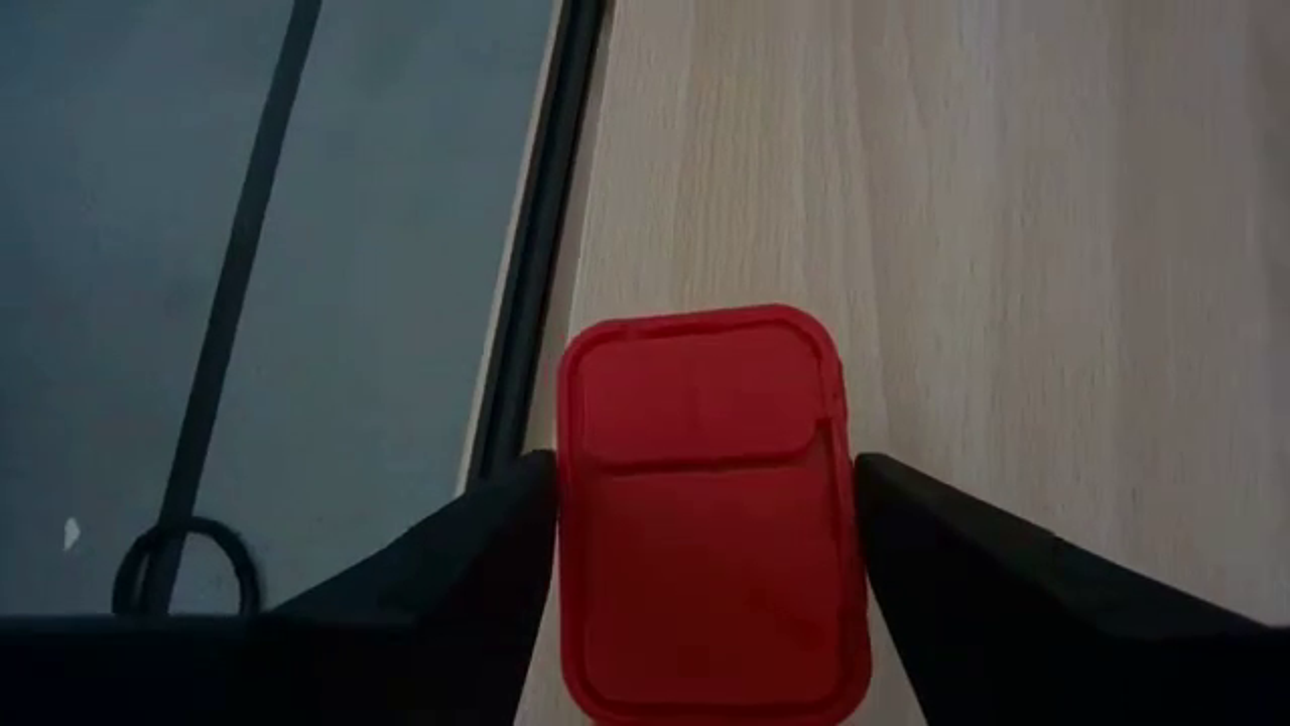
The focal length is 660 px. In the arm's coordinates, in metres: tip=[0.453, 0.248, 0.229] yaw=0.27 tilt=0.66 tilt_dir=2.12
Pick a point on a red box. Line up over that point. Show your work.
Red box: pixel (710, 513)
Where the gripper would land: (710, 482)
Error right in the picture ≈ 0.000 m
Error up in the picture ≈ -0.006 m
Picture right, in the arm's axes = (cos(yaw), sin(yaw)) = (cos(0.27), sin(0.27)) = (0.964, 0.267)
Picture up, in the arm's axes = (-sin(yaw), cos(yaw)) = (-0.267, 0.964)
Move = error right × picture right + error up × picture up = 0.000 × (0.964, 0.267) + (-0.006) × (-0.267, 0.964) = (0.002, -0.006) m
Target = tip + move = (0.453, 0.248) + (0.002, -0.006) = (0.455, 0.242) m
Distance to move = √(0.002² + (-0.006)²) = 0.006 m
Already lined up (within 0.02 m)? 0.006 < 0.02, so yes
